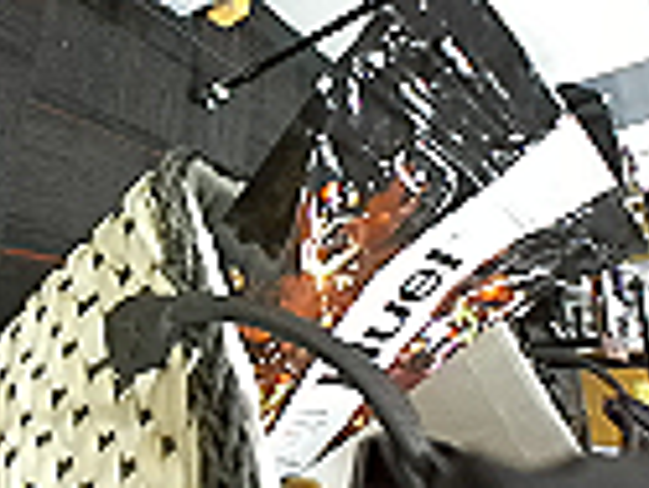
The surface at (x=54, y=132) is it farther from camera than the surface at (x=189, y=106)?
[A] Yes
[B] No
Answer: B
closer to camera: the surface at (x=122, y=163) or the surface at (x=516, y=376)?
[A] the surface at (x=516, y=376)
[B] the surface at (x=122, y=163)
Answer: A
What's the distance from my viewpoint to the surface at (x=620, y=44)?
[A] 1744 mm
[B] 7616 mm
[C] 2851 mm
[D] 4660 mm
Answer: A
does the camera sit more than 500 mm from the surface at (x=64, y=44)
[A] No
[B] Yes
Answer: B
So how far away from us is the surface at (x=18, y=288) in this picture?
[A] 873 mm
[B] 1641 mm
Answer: A
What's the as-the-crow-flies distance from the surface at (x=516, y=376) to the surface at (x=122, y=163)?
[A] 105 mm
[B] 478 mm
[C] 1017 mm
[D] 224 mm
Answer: C
